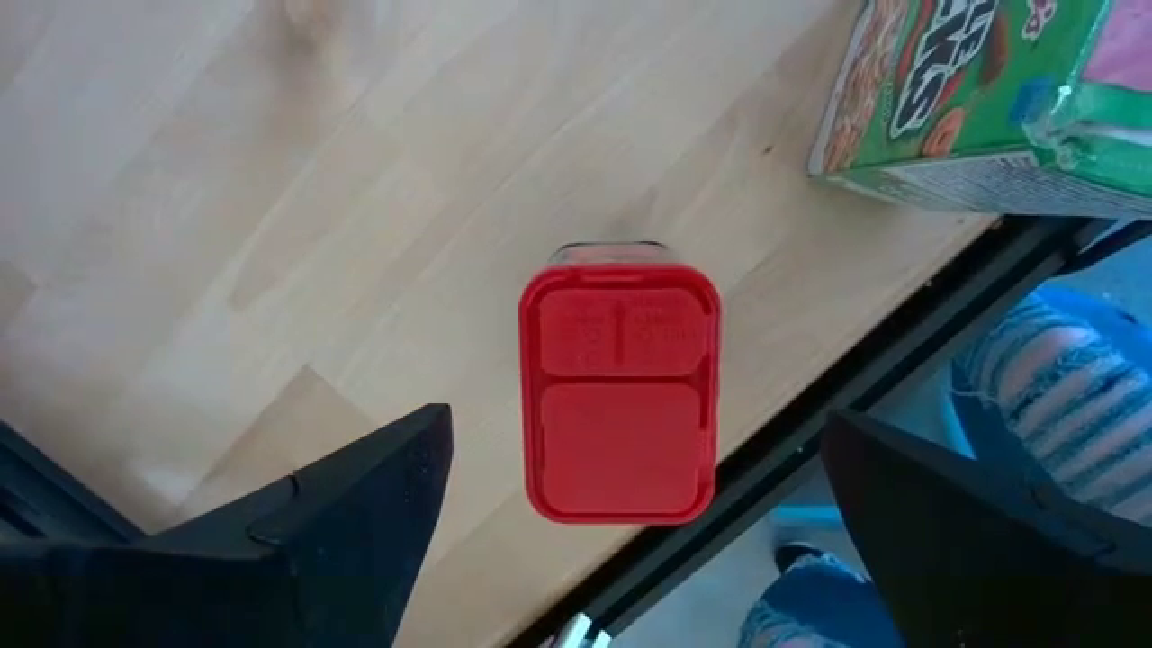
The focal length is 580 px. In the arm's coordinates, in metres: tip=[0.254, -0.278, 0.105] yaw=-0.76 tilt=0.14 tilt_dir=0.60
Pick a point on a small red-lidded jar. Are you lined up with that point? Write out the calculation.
Small red-lidded jar: at (618, 306)
Spot straight below the gripper: (620, 383)
Gap right in the image: about -0.001 m
Gap up in the image: about 0.018 m
Image right, in the arm's axes = (cos(yaw), sin(yaw)) = (cos(-0.76), sin(-0.76)) = (0.725, -0.689)
Image up, in the arm's axes = (-sin(yaw), cos(yaw)) = (0.689, 0.725)
Move = gap right * image right + gap up * image up = -0.001 * (0.725, -0.689) + 0.018 * (0.689, 0.725) = (0.012, 0.014) m
Target = tip + move = (0.254, -0.278) + (0.012, 0.014) = (0.266, -0.264) m
Length of the move = sqrt(0.012^2 + 0.014^2) = 0.018 m
Lined up (within 0.02 m)? 0.018 < 0.02, so yes
